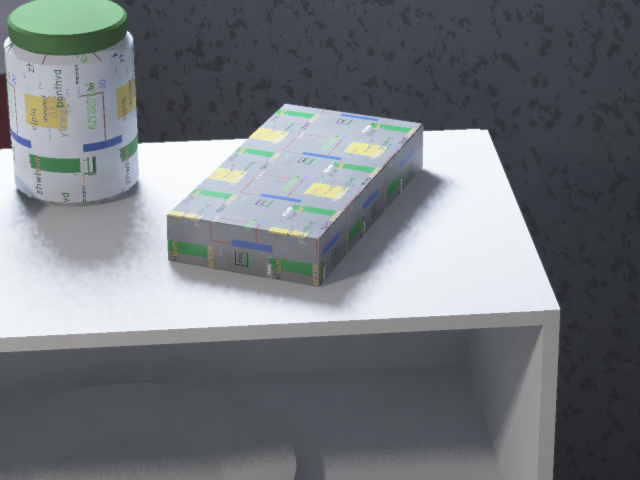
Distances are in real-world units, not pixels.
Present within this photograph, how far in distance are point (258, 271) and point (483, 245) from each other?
155 millimetres

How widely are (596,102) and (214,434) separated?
0.44m

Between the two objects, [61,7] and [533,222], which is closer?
[61,7]

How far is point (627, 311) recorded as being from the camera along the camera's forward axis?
6.099ft

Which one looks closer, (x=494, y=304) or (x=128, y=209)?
(x=494, y=304)

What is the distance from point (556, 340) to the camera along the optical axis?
1.40 metres

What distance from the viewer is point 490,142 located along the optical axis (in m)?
1.63

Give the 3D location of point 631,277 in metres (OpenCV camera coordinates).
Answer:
(0.259, 0.031, 1.844)

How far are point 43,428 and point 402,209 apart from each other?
0.32 meters

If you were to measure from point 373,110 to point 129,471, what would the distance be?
51.7 cm

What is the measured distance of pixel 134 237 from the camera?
1.49 m

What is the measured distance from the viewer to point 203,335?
54.22 inches

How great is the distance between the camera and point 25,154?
1.53 m

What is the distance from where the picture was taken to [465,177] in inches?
62.02

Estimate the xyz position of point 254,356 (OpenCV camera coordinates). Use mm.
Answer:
(-51, 90, 1716)

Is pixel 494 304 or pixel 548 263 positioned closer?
pixel 494 304

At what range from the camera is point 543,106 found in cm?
184.6
